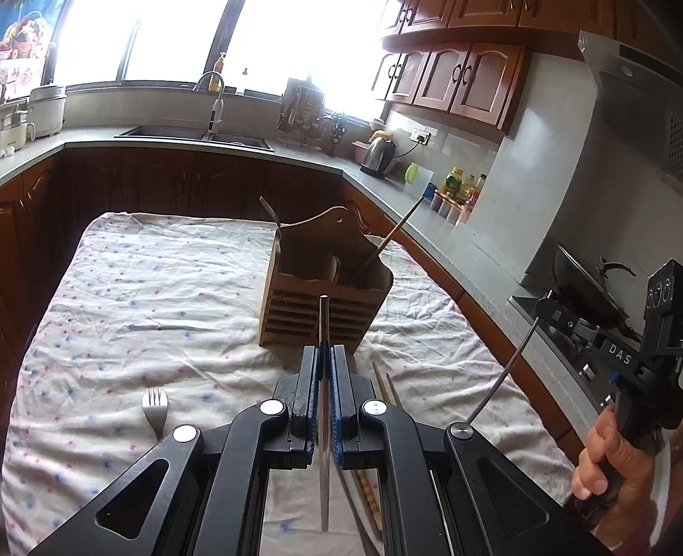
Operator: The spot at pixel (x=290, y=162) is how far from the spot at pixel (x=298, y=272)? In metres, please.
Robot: 1.028 m
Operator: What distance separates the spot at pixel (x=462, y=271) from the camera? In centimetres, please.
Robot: 70.4 cm
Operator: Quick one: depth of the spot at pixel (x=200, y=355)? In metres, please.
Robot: 0.304 m
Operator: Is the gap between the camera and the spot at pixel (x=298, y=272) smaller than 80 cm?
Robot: Yes
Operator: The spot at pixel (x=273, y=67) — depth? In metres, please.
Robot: 1.469 m
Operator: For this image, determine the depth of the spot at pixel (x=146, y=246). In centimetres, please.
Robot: 43.0 cm
